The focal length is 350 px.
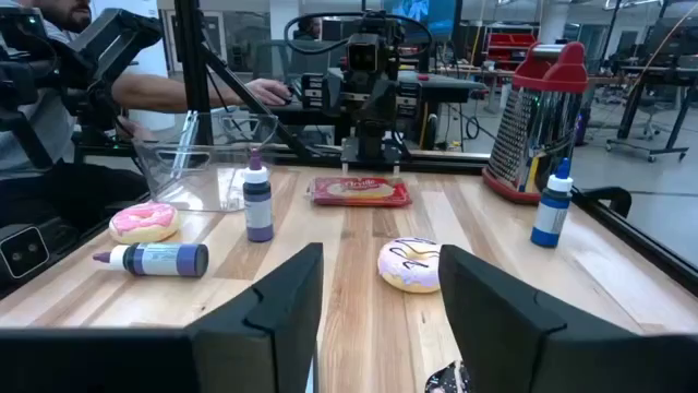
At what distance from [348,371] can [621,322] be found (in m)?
0.279

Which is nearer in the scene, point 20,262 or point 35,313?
point 35,313

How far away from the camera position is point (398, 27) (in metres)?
0.576

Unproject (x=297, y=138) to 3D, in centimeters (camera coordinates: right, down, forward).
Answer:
(-11.0, -12.9, 75.3)

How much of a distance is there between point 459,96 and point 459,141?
7.576ft

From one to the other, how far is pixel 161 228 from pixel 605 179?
11.052 ft

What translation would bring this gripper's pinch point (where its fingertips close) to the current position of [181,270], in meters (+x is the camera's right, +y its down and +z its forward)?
(-0.188, 0.057, 0.265)

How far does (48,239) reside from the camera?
40.0cm

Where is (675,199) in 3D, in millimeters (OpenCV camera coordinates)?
(2436, 3, 2608)

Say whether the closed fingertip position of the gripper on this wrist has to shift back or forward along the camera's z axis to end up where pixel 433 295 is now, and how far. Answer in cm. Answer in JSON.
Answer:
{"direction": "forward", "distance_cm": 26.8}

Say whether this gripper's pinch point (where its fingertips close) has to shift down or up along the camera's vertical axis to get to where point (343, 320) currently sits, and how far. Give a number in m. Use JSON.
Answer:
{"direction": "down", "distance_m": 0.098}

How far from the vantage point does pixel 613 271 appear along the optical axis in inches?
16.97

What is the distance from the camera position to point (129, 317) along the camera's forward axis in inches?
13.01

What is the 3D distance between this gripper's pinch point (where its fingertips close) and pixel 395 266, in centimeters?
27.6

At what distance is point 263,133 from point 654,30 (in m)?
4.321

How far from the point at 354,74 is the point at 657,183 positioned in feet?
10.968

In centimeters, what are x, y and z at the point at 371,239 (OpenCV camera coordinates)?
(3.1, 5.5, 48.2)

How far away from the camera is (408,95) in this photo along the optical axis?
1.733 ft

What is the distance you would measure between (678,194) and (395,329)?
11.317 ft

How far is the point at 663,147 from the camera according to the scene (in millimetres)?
3499

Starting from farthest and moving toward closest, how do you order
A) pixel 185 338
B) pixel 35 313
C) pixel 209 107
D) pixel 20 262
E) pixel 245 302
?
1. pixel 209 107
2. pixel 20 262
3. pixel 35 313
4. pixel 245 302
5. pixel 185 338

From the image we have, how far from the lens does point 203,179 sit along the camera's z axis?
1.692 feet

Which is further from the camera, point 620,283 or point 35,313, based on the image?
point 620,283

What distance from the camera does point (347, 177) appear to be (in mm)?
659

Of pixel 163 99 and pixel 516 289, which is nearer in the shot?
pixel 516 289

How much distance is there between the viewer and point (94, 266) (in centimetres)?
40.0

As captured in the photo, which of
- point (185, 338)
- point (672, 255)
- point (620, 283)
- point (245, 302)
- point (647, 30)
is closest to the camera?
point (185, 338)
